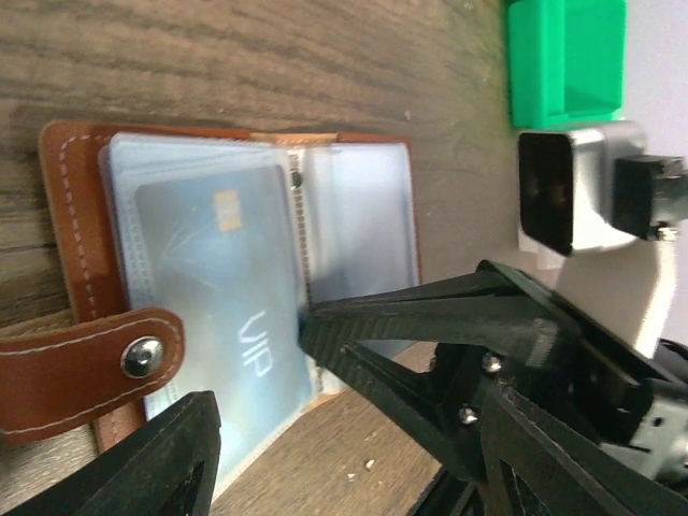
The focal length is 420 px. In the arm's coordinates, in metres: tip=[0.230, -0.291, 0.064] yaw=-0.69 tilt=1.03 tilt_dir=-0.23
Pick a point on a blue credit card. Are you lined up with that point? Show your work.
Blue credit card: pixel (220, 290)
Where the gripper would land if it went straight down: (224, 381)
Offset right in the image: about -0.001 m
Offset up in the image: about 0.026 m
Image right, in the arm's axes = (cos(yaw), sin(yaw)) = (cos(-0.69), sin(-0.69)) = (0.771, -0.637)
Image up, in the arm's axes = (-sin(yaw), cos(yaw)) = (0.637, 0.771)
Move = offset right * image right + offset up * image up = -0.001 * (0.771, -0.637) + 0.026 * (0.637, 0.771) = (0.016, 0.021) m
Target = tip + move = (0.230, -0.291) + (0.016, 0.021) = (0.246, -0.270) m
Distance to move = sqrt(0.016^2 + 0.021^2) = 0.026 m
Lined up (within 0.02 m)? 0.026 >= 0.02, so no
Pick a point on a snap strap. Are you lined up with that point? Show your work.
Snap strap: pixel (102, 360)
Where the gripper would land if it went straight down: (224, 381)
Offset right in the image: about -0.036 m
Offset up in the image: about 0.016 m
Image right, in the arm's axes = (cos(yaw), sin(yaw)) = (cos(-0.69), sin(-0.69)) = (0.771, -0.637)
Image up, in the arm's axes = (-sin(yaw), cos(yaw)) = (0.637, 0.771)
Move = offset right * image right + offset up * image up = -0.036 * (0.771, -0.637) + 0.016 * (0.637, 0.771) = (-0.018, 0.035) m
Target = tip + move = (0.230, -0.291) + (-0.018, 0.035) = (0.212, -0.256) m
Distance to move = sqrt((-0.018)^2 + 0.035^2) = 0.039 m
Lined up (within 0.02 m)? 0.039 >= 0.02, so no
